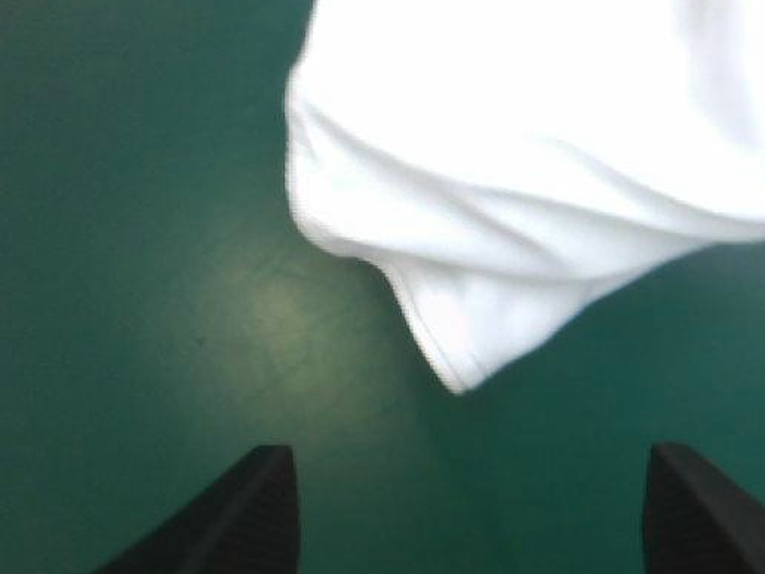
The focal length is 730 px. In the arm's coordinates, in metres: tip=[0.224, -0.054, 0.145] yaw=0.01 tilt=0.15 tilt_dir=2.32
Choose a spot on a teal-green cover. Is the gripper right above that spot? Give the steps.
Teal-green cover: at (135, 281)
Spot straight below the gripper: (500, 360)
Error right in the image ≈ -0.093 m
Error up in the image ≈ 0.022 m
Image right, in the arm's axes = (cos(yaw), sin(yaw)) = (cos(0.01), sin(0.01)) = (1.000, 0.010)
Image up, in the arm's axes = (-sin(yaw), cos(yaw)) = (-0.010, 1.000)
Move = error right * image right + error up * image up = -0.093 * (1.000, 0.010) + 0.022 * (-0.010, 1.000) = (-0.093, 0.021) m
Goal = tip + move = (0.224, -0.054) + (-0.093, 0.021) = (0.131, -0.033) m
Distance to move = sqrt((-0.093)^2 + 0.021^2) = 0.095 m
Lined up (within 0.02 m)? 0.095 >= 0.02, so no
